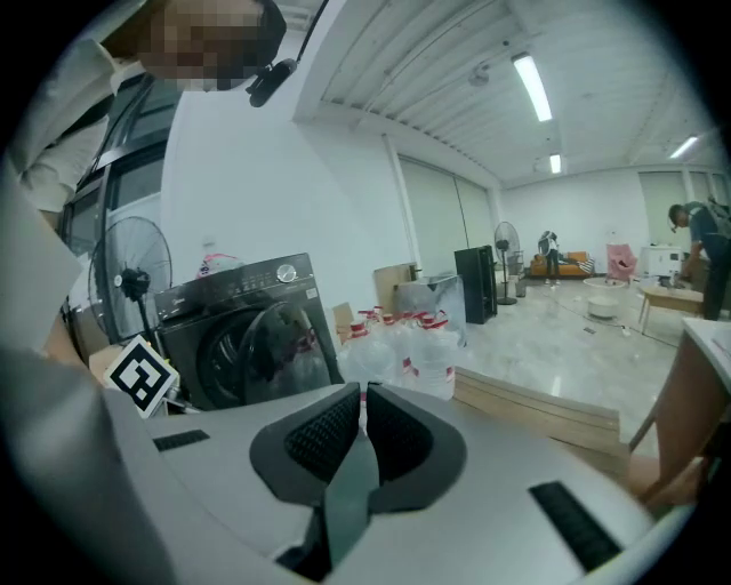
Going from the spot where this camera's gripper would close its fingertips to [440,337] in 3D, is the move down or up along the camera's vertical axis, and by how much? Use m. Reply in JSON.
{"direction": "down", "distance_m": 0.156}

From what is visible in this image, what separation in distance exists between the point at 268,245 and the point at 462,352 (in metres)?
2.081

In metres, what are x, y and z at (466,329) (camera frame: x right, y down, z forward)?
(1.331, 0.432, 2.107)

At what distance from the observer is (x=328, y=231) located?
1.477 metres

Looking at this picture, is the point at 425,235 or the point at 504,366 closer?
the point at 504,366

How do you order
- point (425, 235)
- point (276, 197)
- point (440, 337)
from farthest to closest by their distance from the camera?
point (425, 235), point (276, 197), point (440, 337)

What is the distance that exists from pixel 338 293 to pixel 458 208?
9.768ft

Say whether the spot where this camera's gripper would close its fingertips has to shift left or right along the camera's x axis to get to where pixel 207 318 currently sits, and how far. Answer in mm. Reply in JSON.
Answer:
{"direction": "left", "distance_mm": 515}

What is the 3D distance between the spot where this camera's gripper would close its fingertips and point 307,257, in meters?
0.608

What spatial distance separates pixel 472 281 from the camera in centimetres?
214.2

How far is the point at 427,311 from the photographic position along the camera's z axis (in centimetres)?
147.5

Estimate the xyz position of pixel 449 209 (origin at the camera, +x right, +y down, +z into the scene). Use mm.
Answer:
(1480, -1576, 2739)

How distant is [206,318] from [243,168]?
1.378m

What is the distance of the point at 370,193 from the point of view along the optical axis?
1687mm

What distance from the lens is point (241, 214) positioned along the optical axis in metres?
1.098

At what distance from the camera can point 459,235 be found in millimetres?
2927

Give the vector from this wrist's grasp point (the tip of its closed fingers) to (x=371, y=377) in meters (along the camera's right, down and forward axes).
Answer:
(0.026, 0.270, 0.552)

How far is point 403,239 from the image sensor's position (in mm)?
1947

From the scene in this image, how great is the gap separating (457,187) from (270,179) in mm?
3393

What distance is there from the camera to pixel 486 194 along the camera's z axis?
3690 millimetres

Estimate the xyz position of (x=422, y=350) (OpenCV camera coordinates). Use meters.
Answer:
(0.292, 0.281, 0.873)

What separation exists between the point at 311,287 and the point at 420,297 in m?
1.130

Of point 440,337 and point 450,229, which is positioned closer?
point 440,337

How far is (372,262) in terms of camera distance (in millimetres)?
1735

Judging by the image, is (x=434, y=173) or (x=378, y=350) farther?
(x=434, y=173)

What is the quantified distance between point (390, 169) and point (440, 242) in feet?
4.479

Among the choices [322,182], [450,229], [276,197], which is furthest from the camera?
[450,229]
